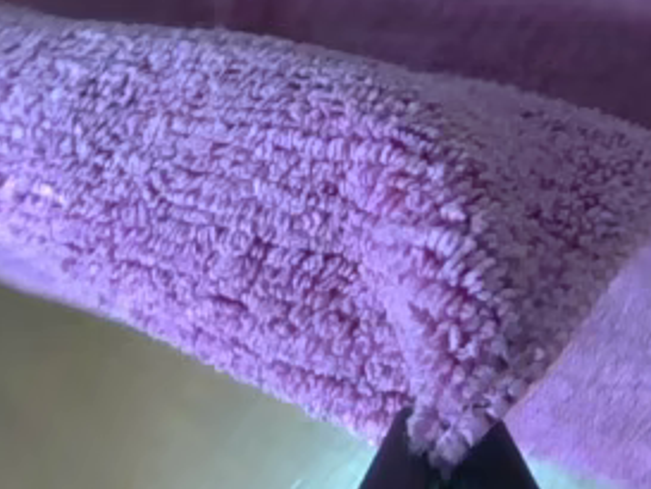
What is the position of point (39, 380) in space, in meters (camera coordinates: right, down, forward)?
(-0.090, 0.043, 0.268)

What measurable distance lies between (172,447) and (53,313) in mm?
67

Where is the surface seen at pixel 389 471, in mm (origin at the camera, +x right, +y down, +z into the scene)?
(7, 22, 77)

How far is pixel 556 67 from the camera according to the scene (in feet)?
0.541

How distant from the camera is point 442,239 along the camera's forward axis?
10.4cm

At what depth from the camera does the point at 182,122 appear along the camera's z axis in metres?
0.149

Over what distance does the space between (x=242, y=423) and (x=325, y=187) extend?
10.7cm

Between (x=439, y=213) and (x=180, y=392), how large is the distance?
5.63 inches

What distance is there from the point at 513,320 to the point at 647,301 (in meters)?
0.065

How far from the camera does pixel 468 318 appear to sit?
95 mm

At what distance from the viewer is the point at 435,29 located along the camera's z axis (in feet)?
0.606

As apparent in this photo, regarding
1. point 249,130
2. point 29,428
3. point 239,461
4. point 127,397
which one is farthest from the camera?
point 29,428

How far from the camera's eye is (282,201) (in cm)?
13.5

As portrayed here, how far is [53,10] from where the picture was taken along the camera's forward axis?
272 mm

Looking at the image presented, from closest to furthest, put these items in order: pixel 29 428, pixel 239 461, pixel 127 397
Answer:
1. pixel 239 461
2. pixel 127 397
3. pixel 29 428

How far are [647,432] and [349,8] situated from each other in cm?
12.6

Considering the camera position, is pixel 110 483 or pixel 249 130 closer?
pixel 249 130

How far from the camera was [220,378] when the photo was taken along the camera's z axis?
0.725ft

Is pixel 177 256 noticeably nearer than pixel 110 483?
Yes

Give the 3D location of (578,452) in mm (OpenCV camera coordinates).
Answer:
(52, 43, 157)

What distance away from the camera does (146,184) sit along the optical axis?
152 mm

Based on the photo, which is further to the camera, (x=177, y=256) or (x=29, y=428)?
(x=29, y=428)

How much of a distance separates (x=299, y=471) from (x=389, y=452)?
0.419ft
